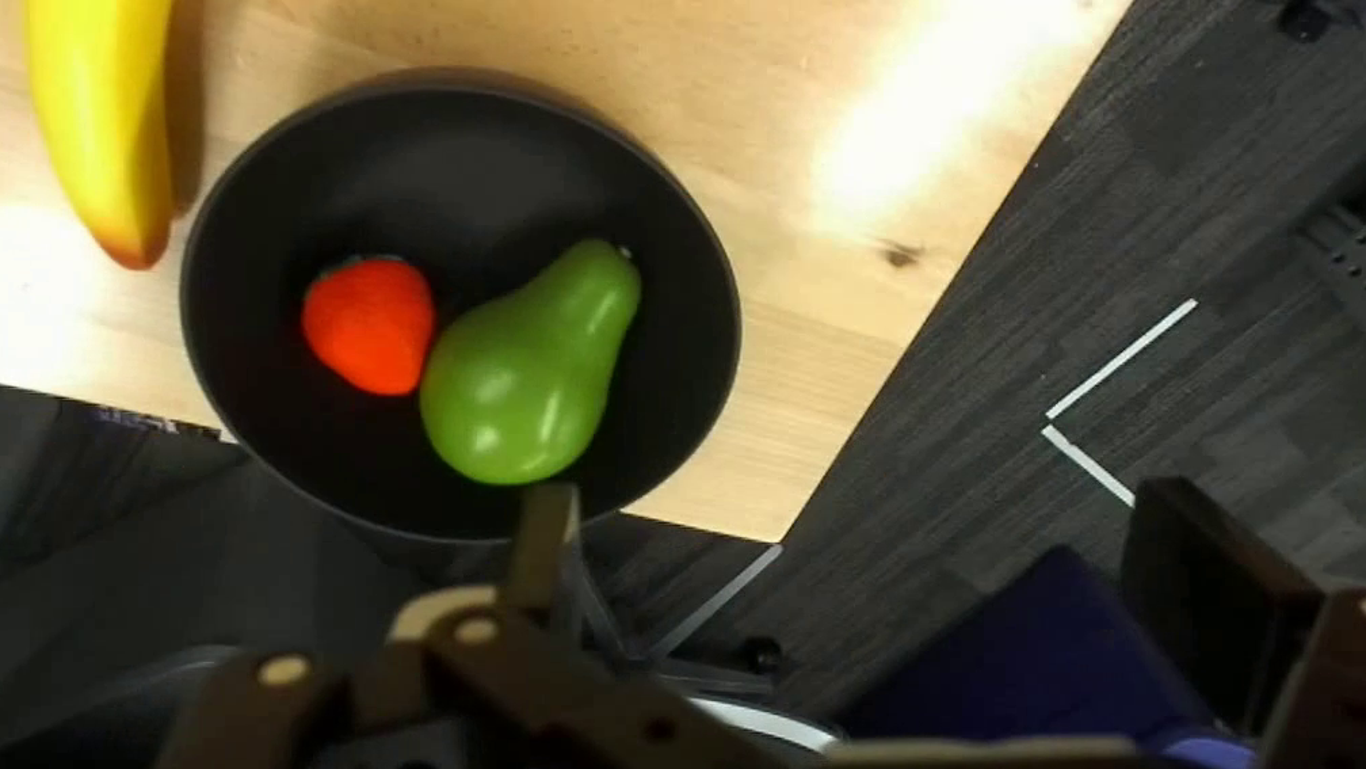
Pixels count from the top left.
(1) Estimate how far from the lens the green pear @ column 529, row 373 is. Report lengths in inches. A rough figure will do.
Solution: 14 in
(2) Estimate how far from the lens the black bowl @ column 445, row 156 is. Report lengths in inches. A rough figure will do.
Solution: 14 in
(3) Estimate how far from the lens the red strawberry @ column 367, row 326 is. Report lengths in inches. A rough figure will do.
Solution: 14 in
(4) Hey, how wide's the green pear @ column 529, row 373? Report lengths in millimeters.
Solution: 64 mm
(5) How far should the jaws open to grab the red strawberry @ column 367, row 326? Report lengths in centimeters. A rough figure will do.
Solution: 5 cm
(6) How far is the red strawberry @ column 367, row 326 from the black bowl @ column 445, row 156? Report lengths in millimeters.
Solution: 67 mm
